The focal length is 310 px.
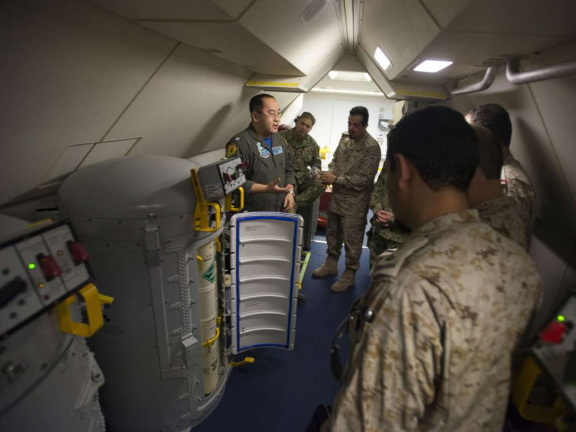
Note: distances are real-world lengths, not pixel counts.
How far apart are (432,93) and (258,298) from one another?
9.39 feet

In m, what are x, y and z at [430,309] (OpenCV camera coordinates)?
(0.38, 0.25, 0.79)

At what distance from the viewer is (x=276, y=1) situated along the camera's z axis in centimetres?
149

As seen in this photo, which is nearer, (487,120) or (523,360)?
(523,360)

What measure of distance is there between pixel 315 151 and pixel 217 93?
1367 mm

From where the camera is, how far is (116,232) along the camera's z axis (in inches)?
59.6

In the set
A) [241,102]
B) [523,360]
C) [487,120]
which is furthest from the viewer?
[241,102]

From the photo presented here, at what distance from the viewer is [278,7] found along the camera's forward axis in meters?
1.59

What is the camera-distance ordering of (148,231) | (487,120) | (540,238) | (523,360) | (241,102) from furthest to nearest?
(241,102)
(540,238)
(487,120)
(148,231)
(523,360)

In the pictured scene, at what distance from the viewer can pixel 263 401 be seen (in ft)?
7.51

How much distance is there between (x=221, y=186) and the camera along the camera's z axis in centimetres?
159

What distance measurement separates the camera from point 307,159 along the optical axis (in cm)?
384

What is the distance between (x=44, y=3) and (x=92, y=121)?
88 cm

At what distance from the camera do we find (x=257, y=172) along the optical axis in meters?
2.74

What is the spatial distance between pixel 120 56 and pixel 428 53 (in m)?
1.76

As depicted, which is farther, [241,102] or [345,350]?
[241,102]

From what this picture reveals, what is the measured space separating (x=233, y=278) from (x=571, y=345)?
6.29ft

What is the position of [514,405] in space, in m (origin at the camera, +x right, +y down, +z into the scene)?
(0.74, 0.62, 0.96)

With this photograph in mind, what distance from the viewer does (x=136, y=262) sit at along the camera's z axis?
1571 millimetres

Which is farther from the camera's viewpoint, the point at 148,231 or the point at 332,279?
the point at 332,279

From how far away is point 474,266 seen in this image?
32.7 inches

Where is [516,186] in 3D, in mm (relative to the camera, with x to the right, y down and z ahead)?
(1455, -190, 1886)

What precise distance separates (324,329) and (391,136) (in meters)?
2.48
